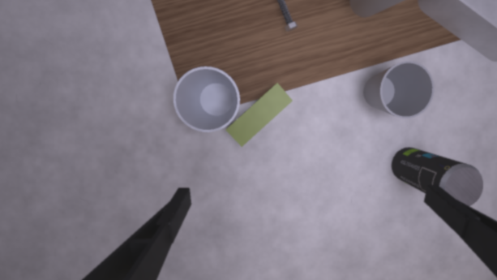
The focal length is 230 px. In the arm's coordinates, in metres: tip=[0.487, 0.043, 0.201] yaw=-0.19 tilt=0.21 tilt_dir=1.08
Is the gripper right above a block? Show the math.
Block: at (259, 114)
Going straight down, the gripper lands at: (265, 123)
Gap right in the image ≈ -0.011 m
Gap up in the image ≈ 0.013 m
Image right, in the arm's axes = (cos(yaw), sin(yaw)) = (cos(-0.19), sin(-0.19)) = (0.982, -0.189)
Image up, in the arm's axes = (-sin(yaw), cos(yaw)) = (0.189, 0.982)
Move = gap right × image right + gap up × image up = -0.011 × (0.982, -0.189) + 0.013 × (0.189, 0.982) = (-0.008, 0.015) m
Goal = tip + move = (0.487, 0.043) + (-0.008, 0.015) = (0.479, 0.058) m
Distance to move = √((-0.008)² + 0.015²) = 0.017 m
Lined up (within 0.02 m)? 0.017 < 0.02, so yes
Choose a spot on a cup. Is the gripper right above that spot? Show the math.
Cup: at (206, 99)
Going straight down, the gripper lands at: (265, 123)
Gap right in the image ≈ -0.099 m
Gap up in the image ≈ 0.039 m
Image right, in the arm's axes = (cos(yaw), sin(yaw)) = (cos(-0.19), sin(-0.19)) = (0.982, -0.189)
Image up, in the arm's axes = (-sin(yaw), cos(yaw)) = (0.189, 0.982)
Move = gap right × image right + gap up × image up = -0.099 × (0.982, -0.189) + 0.039 × (0.189, 0.982) = (-0.090, 0.057) m
Goal = tip + move = (0.487, 0.043) + (-0.090, 0.057) = (0.397, 0.100) m
Distance to move = √((-0.090)² + 0.057²) = 0.107 m
Lined up (within 0.02 m)? 0.107 ≥ 0.02, so no
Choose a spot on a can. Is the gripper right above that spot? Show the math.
Can: at (438, 173)
Going straight down, the gripper lands at: (265, 123)
Gap right in the image ≈ 0.243 m
Gap up in the image ≈ -0.065 m
Image right, in the arm's axes = (cos(yaw), sin(yaw)) = (cos(-0.19), sin(-0.19)) = (0.982, -0.189)
Image up, in the arm's axes = (-sin(yaw), cos(yaw)) = (0.189, 0.982)
Move = gap right × image right + gap up × image up = 0.243 × (0.982, -0.189) + (-0.065) × (0.189, 0.982) = (0.226, -0.110) m
Goal = tip + move = (0.487, 0.043) + (0.226, -0.110) = (0.713, -0.067) m
Distance to move = √(0.226² + (-0.110)²) = 0.251 m
Lined up (within 0.02 m)? 0.251 ≥ 0.02, so no
